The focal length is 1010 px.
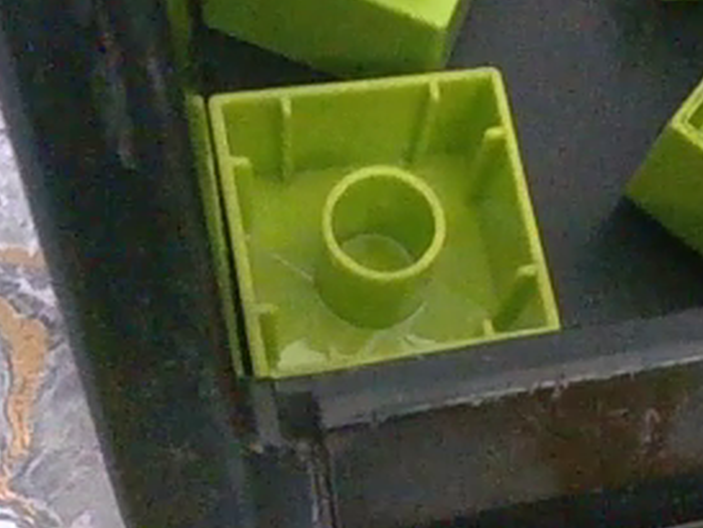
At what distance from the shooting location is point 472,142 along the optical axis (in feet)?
0.39

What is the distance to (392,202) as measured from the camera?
113 mm

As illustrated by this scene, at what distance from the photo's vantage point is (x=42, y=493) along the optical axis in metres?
0.12

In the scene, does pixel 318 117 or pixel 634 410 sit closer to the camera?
pixel 634 410

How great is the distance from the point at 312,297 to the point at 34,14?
63 mm

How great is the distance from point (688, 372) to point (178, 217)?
4.4 centimetres

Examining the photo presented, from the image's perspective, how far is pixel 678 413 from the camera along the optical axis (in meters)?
0.08

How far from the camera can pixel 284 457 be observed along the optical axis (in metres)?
0.08

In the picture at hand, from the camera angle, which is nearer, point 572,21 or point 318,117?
point 318,117

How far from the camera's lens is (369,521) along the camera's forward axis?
0.268 feet

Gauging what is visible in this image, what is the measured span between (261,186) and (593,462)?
54mm

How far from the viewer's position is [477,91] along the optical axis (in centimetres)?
11.4

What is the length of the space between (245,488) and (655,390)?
3.5 centimetres

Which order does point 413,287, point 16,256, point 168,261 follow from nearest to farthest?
point 168,261
point 413,287
point 16,256

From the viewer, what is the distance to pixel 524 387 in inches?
3.17

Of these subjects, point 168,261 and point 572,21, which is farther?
point 572,21

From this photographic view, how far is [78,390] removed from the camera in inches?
4.90

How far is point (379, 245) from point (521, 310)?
0.062ft

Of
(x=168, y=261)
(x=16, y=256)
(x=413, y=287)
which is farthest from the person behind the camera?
(x=16, y=256)

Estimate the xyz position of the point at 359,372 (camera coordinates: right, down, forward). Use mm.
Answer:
(1, 9, 80)

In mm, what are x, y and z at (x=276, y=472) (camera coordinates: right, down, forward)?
(-6, 16, 76)

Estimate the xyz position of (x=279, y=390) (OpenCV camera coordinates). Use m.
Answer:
(-0.005, 0.010, 0.078)
